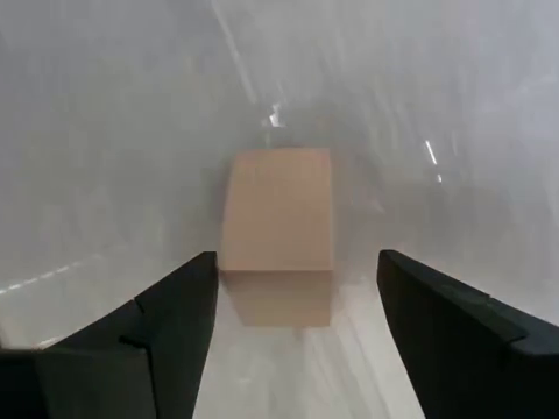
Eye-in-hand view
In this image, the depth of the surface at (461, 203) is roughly 5 in.
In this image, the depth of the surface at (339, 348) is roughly 5 in.
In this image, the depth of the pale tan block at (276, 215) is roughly 4 in.
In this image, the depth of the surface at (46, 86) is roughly 5 in.
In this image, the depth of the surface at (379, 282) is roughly 4 in.
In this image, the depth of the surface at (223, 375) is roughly 6 in.
